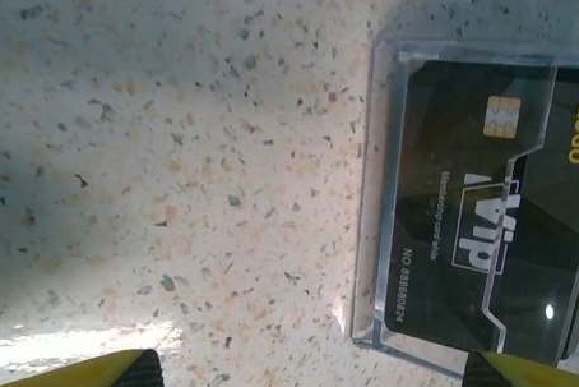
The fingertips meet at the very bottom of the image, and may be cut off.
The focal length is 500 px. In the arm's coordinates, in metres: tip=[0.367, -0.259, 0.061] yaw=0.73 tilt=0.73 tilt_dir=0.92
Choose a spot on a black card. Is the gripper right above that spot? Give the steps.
Black card: at (496, 219)
Going straight down, the gripper lands at: (189, 279)
Gap right in the picture ≈ 0.079 m
Gap up in the picture ≈ 0.007 m
Picture right, in the arm's axes = (cos(yaw), sin(yaw)) = (cos(0.73), sin(0.73)) = (0.745, 0.667)
Picture up, in the arm's axes = (-sin(yaw), cos(yaw)) = (-0.667, 0.745)
Move = gap right × picture right + gap up × picture up = 0.079 × (0.745, 0.667) + 0.007 × (-0.667, 0.745) = (0.054, 0.058) m
Goal = tip + move = (0.367, -0.259) + (0.054, 0.058) = (0.421, -0.201) m
Distance to move = √(0.054² + 0.058²) = 0.079 m
Lined up (within 0.02 m)? 0.079 ≥ 0.02, so no
